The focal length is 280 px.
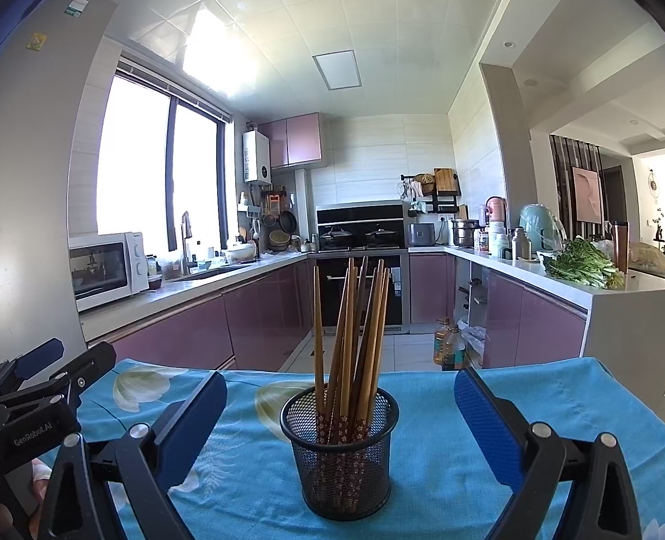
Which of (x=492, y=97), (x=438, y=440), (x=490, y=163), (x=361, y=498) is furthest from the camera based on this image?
(x=490, y=163)

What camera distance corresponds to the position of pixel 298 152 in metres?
2.741

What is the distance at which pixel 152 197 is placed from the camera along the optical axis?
154.1 cm

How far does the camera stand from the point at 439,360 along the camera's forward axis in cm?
180.9

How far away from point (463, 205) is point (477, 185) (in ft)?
1.613

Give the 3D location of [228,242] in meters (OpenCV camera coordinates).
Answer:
(-0.954, -0.269, 2.444)

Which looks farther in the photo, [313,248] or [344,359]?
[313,248]

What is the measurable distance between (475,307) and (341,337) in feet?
5.464

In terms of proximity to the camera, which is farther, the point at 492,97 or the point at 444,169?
the point at 444,169

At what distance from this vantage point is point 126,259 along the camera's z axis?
842 millimetres

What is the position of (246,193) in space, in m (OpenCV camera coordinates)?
(-0.816, -0.738, 2.521)

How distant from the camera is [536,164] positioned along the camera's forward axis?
8.375ft

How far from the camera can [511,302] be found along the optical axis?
0.970 m

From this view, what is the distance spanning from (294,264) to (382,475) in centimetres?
216.5

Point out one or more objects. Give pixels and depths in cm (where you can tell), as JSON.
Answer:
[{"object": "black mesh holder", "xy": [339, 454]}, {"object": "blue floral tablecloth", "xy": [496, 494], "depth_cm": 15.1}]

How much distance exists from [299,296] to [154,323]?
1.651 metres

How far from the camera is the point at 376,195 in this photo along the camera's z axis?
291.9 cm

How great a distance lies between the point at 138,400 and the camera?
1.116ft
